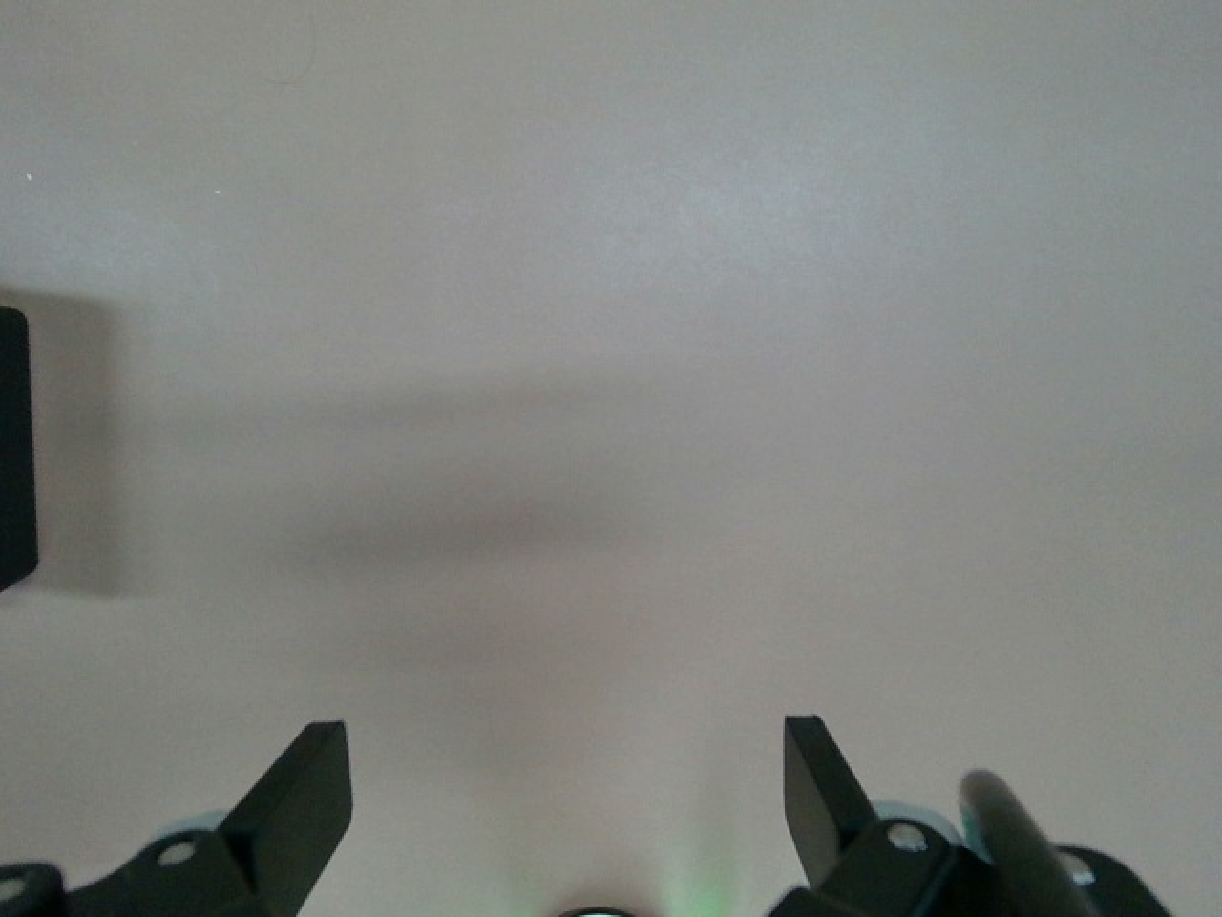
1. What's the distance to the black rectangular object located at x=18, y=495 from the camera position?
About 58.8 centimeters.
